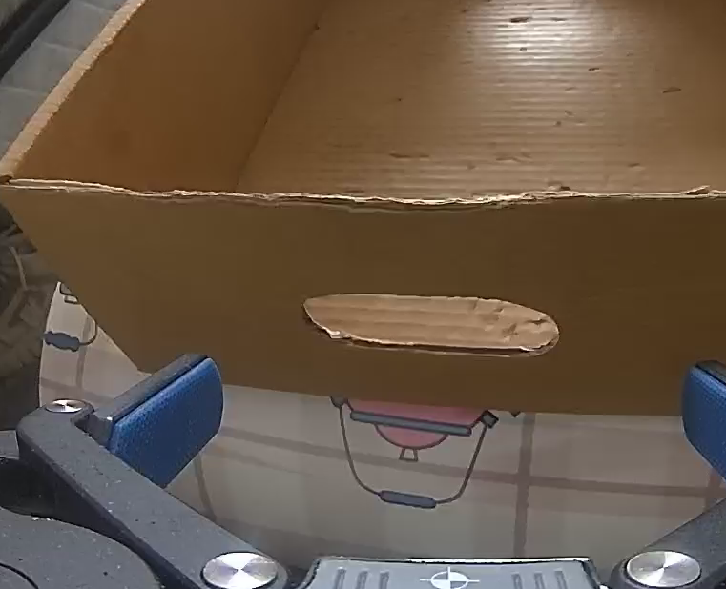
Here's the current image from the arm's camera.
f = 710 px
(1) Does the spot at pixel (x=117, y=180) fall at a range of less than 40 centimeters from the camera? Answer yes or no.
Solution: Yes.
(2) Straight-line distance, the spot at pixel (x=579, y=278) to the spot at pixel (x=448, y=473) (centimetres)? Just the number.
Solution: 11.4
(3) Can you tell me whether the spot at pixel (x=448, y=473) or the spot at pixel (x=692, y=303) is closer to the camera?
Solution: spot at pixel (x=692, y=303)
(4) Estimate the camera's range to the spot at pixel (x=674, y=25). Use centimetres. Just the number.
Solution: 36.3
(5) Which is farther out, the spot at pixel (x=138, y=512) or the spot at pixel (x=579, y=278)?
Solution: spot at pixel (x=579, y=278)
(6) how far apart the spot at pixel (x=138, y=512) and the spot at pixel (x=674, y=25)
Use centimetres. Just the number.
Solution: 39.3
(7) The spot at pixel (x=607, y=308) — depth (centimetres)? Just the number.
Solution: 18.5
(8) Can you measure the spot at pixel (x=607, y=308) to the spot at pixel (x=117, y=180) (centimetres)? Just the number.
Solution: 19.2
